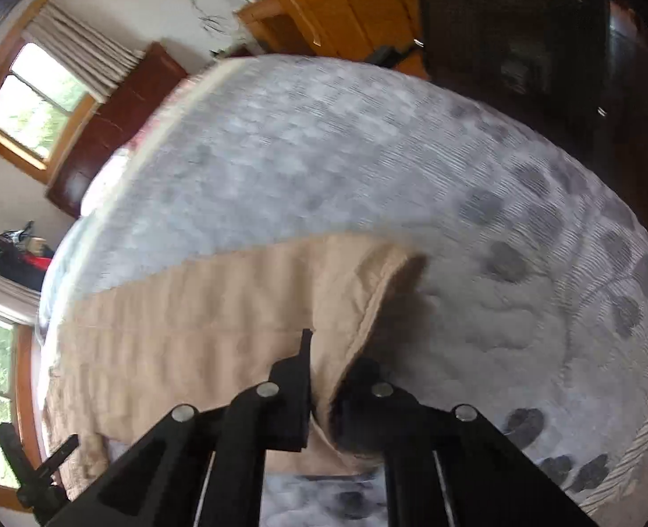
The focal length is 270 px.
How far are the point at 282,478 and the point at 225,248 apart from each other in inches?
5.25

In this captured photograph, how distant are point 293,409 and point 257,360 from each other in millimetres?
62

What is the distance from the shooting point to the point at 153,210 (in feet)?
0.779

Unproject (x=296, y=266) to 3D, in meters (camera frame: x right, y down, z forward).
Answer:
(-0.013, 0.001, 0.133)

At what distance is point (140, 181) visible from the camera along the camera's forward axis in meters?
0.302

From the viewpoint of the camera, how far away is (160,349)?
0.522 feet

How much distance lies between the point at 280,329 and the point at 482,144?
13.4 cm

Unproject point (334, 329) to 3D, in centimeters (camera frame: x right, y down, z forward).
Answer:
(0.3, 2.2, 8.8)

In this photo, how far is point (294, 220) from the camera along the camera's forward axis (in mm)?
143

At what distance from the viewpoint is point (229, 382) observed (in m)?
0.125

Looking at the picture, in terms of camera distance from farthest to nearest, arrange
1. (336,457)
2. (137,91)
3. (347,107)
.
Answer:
1. (137,91)
2. (347,107)
3. (336,457)

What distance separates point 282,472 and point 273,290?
0.090 m

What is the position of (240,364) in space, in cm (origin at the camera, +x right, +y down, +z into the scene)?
(-4.2, 5.1, 12.7)

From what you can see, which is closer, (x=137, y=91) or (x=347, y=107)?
(x=347, y=107)

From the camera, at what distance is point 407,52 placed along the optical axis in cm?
54.9

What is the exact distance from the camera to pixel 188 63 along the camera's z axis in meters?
1.744

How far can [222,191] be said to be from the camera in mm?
182

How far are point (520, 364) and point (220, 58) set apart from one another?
2.717m

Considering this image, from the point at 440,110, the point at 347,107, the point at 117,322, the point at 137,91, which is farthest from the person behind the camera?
the point at 137,91

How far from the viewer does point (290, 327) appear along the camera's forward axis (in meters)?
0.122

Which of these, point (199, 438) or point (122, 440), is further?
point (122, 440)

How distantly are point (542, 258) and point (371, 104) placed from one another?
13.1 cm

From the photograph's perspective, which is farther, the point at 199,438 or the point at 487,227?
the point at 487,227
